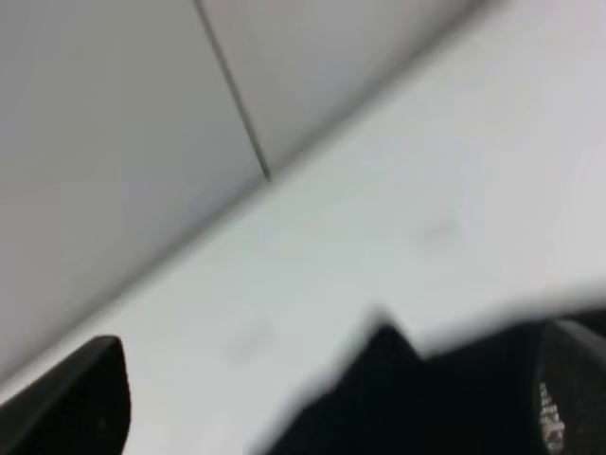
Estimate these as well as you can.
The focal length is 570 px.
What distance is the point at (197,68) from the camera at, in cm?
It's 49.4 centimetres away.

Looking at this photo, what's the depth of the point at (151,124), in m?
The depth is 0.488 metres.

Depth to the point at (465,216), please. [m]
Around 0.372 metres.

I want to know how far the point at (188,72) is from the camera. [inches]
Looks like 19.3 inches.

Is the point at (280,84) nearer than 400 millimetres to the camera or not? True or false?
false

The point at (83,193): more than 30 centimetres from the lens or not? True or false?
true

